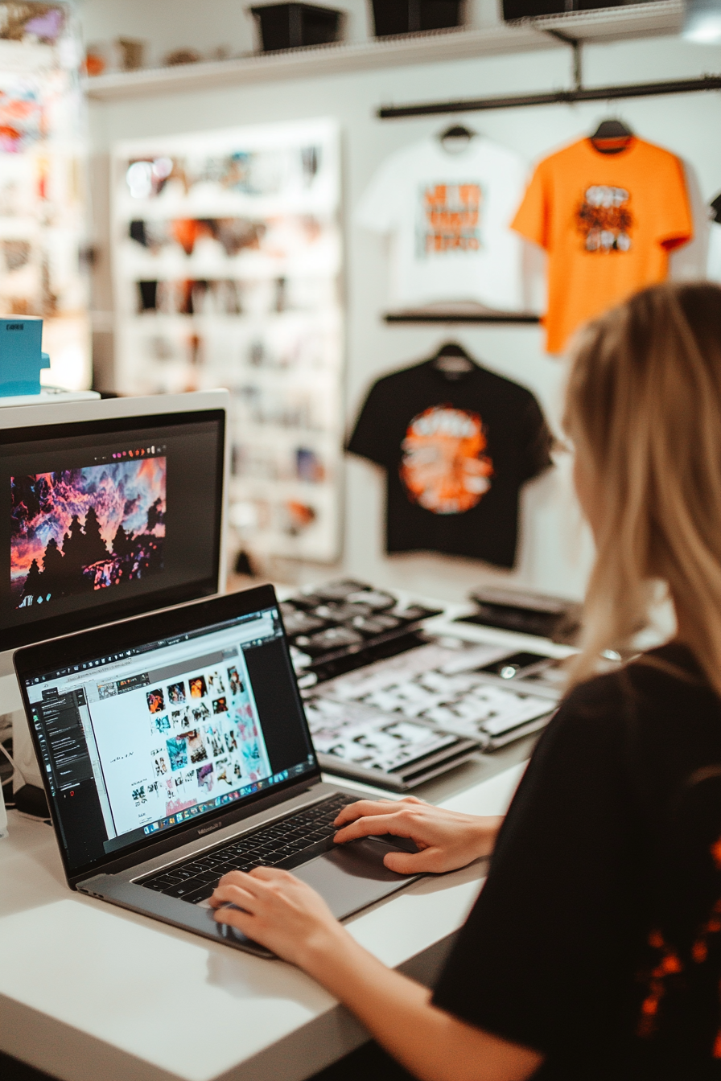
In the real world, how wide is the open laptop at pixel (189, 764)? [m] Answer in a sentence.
For the open laptop at pixel (189, 764), the width is 0.389 m.
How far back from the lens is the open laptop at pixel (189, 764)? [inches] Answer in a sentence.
Looking through the camera, the open laptop at pixel (189, 764) is about 66.2 in away.
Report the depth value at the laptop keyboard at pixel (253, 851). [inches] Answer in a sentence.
The camera sees the laptop keyboard at pixel (253, 851) at a depth of 65.4 in.
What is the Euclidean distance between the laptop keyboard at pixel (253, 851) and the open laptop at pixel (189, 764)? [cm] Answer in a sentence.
The 3D distance between the laptop keyboard at pixel (253, 851) and the open laptop at pixel (189, 764) comes to 10.6 cm.
